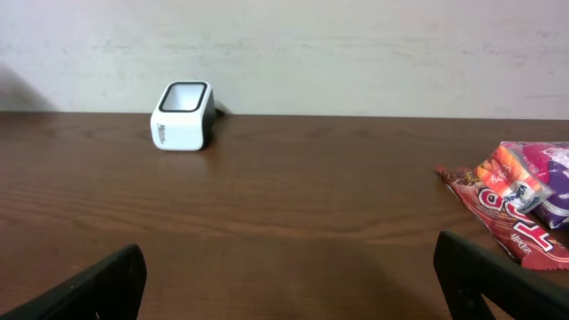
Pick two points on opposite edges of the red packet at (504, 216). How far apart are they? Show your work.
True size ~ 3.7 cm
Edges: (491, 233), (514, 206)
Size in pixels = sqrt((514 - 491)**2 + (233 - 206)**2) = 35 px
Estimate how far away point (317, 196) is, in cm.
38.7
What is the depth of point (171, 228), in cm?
33.9
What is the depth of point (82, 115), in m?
0.64
